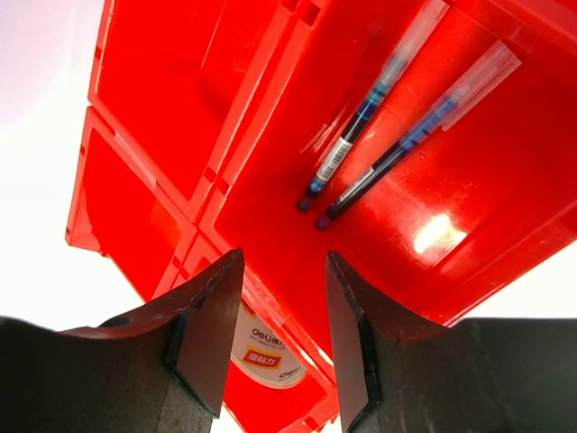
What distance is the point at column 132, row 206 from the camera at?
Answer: The camera is 32.2 centimeters from the point at column 132, row 206.
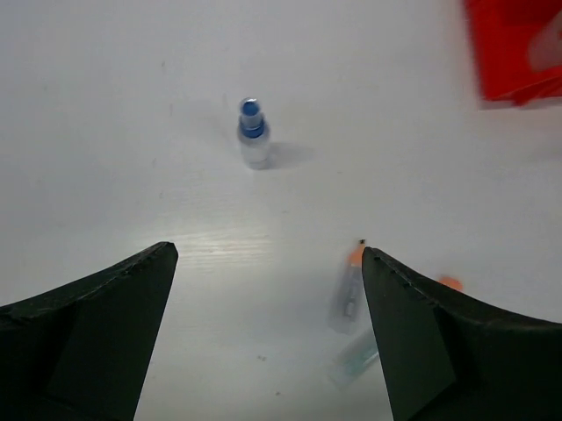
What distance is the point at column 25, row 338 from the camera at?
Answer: The camera is 6.4 centimeters from the point at column 25, row 338.
